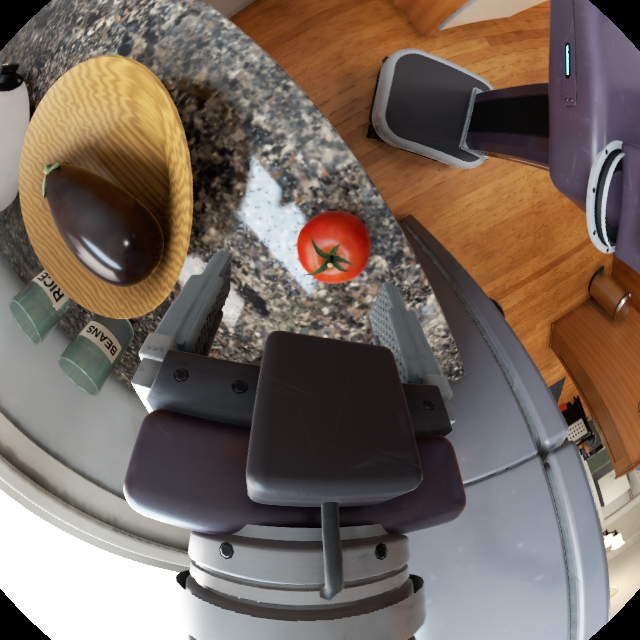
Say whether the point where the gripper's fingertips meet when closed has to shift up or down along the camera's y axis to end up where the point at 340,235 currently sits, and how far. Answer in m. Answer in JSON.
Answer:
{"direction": "up", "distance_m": 0.044}

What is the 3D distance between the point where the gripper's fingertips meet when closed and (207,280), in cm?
6.3

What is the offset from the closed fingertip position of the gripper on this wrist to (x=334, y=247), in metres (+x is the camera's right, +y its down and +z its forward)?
(0.021, -0.035, 0.038)

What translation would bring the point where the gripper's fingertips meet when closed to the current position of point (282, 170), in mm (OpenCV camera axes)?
(-25, -113, 42)

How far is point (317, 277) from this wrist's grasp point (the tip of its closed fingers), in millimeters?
65

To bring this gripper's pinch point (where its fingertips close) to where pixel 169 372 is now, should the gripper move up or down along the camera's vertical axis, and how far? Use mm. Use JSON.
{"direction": "down", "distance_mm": 37}

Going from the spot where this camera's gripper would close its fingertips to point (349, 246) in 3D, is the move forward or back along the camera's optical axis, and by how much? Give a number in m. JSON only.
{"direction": "forward", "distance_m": 0.037}

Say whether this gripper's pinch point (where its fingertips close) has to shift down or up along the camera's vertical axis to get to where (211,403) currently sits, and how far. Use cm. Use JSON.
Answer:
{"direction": "down", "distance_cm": 4.4}

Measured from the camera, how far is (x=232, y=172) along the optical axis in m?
0.198

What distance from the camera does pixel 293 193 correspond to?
8.38 inches

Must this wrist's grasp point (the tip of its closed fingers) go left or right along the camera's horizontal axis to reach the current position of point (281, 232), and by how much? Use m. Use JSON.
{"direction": "left", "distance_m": 0.029}

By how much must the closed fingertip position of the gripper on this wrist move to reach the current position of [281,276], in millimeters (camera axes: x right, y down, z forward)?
(-33, -25, 114)

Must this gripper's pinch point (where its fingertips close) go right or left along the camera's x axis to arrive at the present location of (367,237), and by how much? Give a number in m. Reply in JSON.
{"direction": "right", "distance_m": 0.050}

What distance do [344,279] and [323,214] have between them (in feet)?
0.195

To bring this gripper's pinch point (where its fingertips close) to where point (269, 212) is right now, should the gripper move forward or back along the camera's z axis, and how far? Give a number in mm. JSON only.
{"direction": "forward", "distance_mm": 68}

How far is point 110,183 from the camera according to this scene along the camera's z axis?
0.144m

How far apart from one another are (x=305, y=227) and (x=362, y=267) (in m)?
0.059

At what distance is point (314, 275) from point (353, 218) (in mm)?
61

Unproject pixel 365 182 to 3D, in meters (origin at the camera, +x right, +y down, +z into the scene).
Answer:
(0.041, -0.125, 0.204)

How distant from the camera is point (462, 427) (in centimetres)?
35.2
